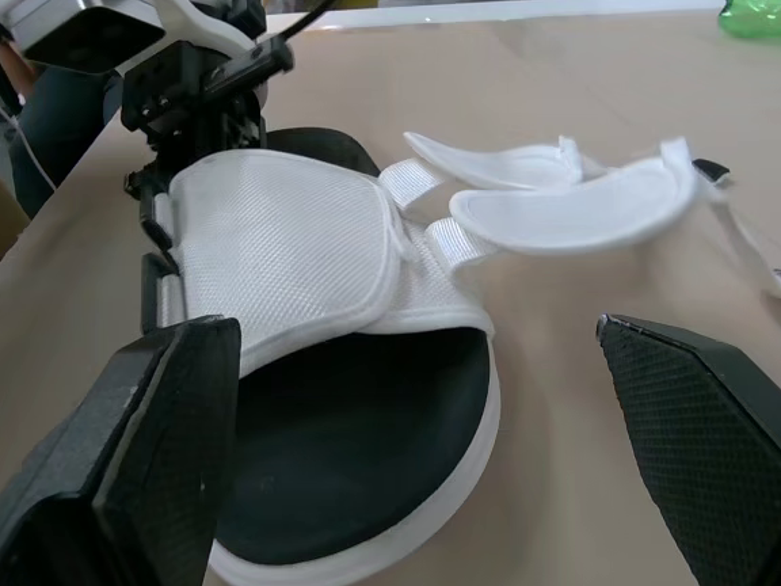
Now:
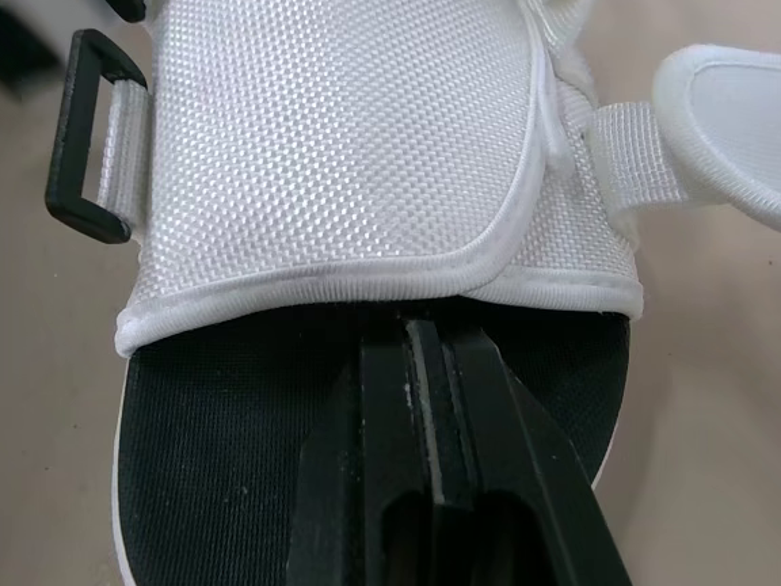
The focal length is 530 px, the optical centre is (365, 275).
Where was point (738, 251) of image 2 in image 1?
[553, 276]
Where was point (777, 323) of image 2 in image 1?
[575, 308]
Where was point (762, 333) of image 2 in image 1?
[567, 314]
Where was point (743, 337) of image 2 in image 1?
[556, 317]
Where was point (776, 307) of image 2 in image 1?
[575, 300]
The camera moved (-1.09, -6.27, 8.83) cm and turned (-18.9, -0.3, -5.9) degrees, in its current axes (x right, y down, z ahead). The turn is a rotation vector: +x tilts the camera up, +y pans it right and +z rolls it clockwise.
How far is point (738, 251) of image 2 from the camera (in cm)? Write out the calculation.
Same point in image 1: (553, 276)
Lens distortion: too large to triangulate
Depth by eye ≈ 14.2 cm
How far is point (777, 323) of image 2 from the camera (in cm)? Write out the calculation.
Same point in image 1: (575, 308)
Lens distortion: too large to triangulate
Depth by eye ≈ 13.1 cm
